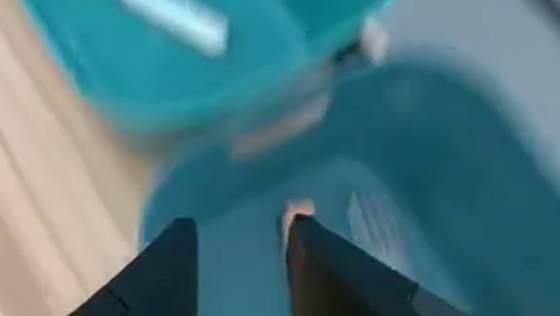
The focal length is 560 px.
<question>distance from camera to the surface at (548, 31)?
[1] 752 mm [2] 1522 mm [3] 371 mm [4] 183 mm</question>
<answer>[2] 1522 mm</answer>
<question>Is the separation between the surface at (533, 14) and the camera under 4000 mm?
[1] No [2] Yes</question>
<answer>[2] Yes</answer>
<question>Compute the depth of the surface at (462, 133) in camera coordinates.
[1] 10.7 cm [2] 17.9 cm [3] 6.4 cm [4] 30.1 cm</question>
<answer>[4] 30.1 cm</answer>
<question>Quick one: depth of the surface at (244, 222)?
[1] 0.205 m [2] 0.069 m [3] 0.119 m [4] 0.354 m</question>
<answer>[4] 0.354 m</answer>
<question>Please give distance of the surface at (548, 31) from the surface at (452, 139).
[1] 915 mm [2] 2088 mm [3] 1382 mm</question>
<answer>[3] 1382 mm</answer>
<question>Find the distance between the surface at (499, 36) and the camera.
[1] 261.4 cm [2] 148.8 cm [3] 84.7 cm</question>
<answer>[2] 148.8 cm</answer>
